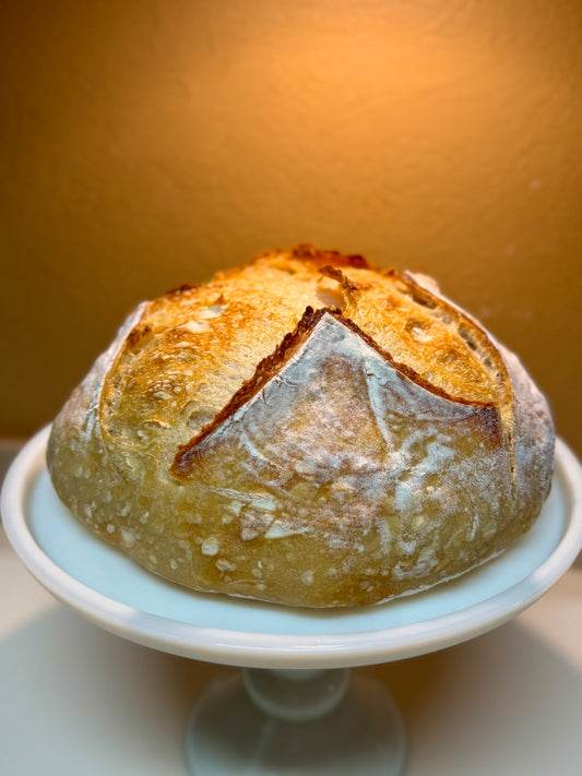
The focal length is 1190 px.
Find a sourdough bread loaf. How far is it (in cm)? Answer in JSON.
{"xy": [305, 433], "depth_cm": 50.2}
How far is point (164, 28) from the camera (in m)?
0.683
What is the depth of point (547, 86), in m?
0.673
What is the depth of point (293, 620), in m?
0.500
